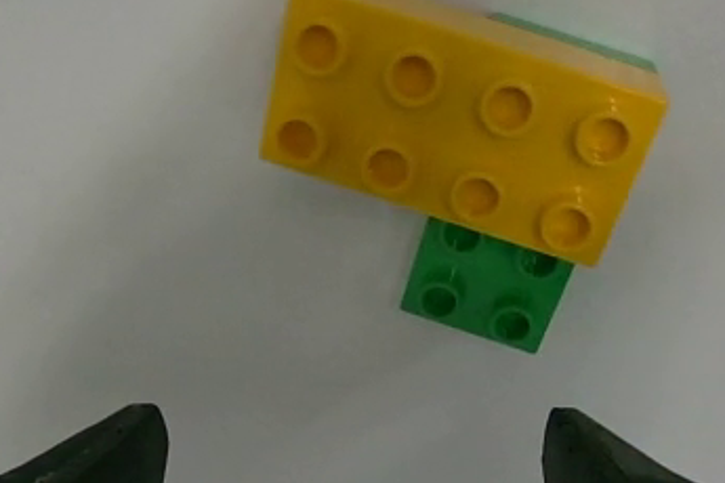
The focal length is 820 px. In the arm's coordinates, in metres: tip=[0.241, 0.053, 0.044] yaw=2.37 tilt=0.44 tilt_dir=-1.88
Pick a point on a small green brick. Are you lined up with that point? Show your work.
Small green brick: pixel (486, 288)
Spot straight below the gripper: (399, 308)
Gap right in the picture ~ 0.020 m
Gap up in the picture ~ 0.011 m
Picture right, in the arm's axes = (cos(yaw), sin(yaw)) = (cos(2.37), sin(2.37)) = (-0.717, 0.697)
Picture up, in the arm's axes = (-sin(yaw), cos(yaw)) = (-0.697, -0.717)
Move = gap right * picture right + gap up * picture up = 0.020 * (-0.717, 0.697) + 0.011 * (-0.697, -0.717) = (-0.022, 0.006) m
New position = tip + move = (0.241, 0.053) + (-0.022, 0.006) = (0.219, 0.059) m
Distance to move = sqrt((-0.022)**2 + 0.006**2) = 0.023 m
Lined up (within 0.02 m)? 0.023 >= 0.02, so no
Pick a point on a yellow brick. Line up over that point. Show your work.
Yellow brick: pixel (465, 114)
Spot straight below the gripper: (399, 308)
Gap right in the picture ~ 0.017 m
Gap up in the picture ~ 0.053 m
Picture right, in the arm's axes = (cos(yaw), sin(yaw)) = (cos(2.37), sin(2.37)) = (-0.717, 0.697)
Picture up, in the arm's axes = (-sin(yaw), cos(yaw)) = (-0.697, -0.717)
Move = gap right * picture right + gap up * picture up = 0.017 * (-0.717, 0.697) + 0.053 * (-0.697, -0.717) = (-0.049, -0.026) m
New position = tip + move = (0.241, 0.053) + (-0.049, -0.026) = (0.192, 0.027) m
Distance to move = sqrt((-0.049)**2 + (-0.026)**2) = 0.055 m
Lined up before the move (within 0.02 m)? 0.055 >= 0.02, so no
